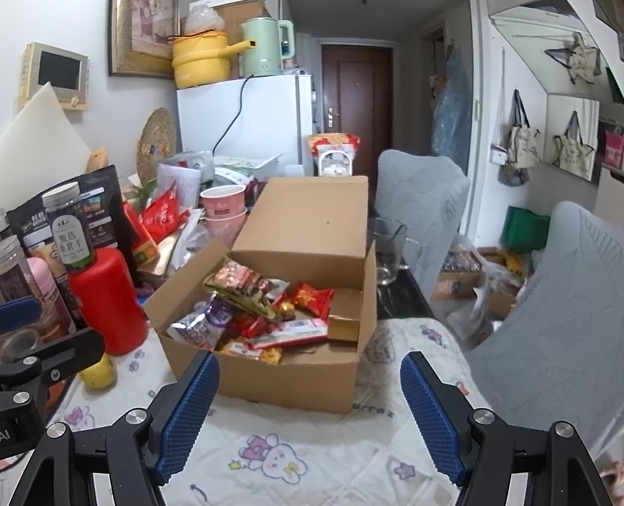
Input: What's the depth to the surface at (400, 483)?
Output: Approximately 225 millimeters.
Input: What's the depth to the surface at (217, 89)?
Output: Approximately 956 millimeters.
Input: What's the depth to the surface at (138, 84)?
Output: Approximately 794 millimeters.
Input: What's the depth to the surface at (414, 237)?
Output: Approximately 735 millimeters.
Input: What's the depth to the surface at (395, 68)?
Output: Approximately 3192 millimeters.
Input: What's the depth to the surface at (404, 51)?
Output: Approximately 2936 millimeters.
